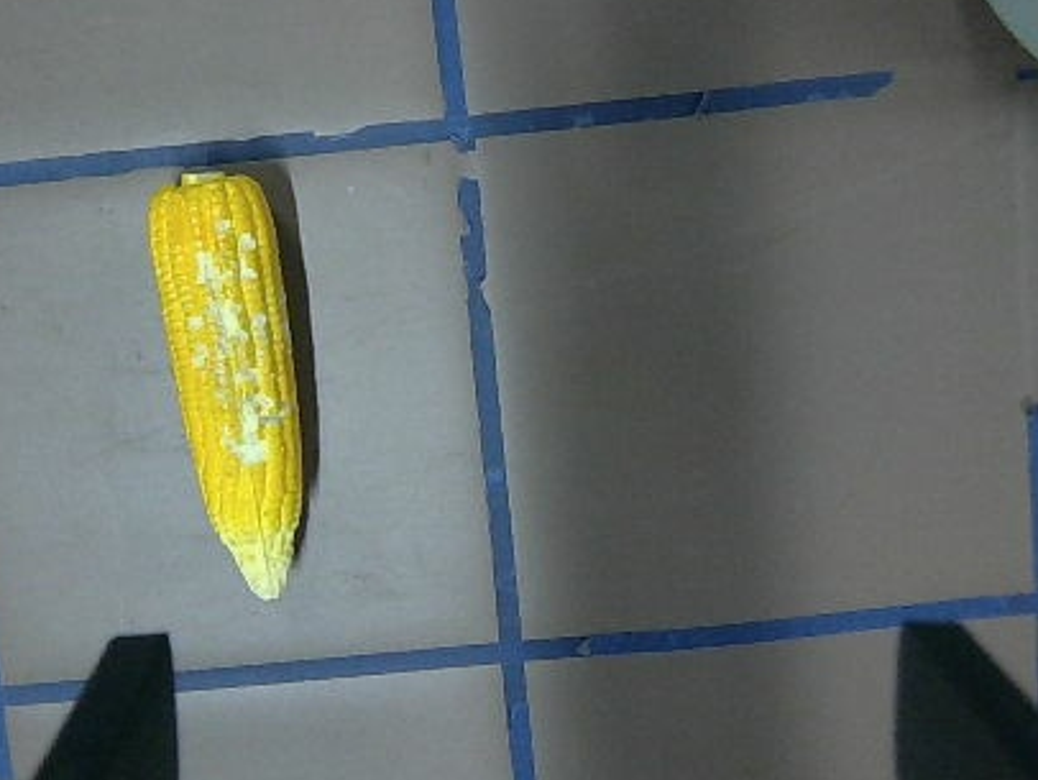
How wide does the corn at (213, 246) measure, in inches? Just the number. 1.8
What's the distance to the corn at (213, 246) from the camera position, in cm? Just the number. 46.7
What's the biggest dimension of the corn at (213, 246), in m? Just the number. 0.183
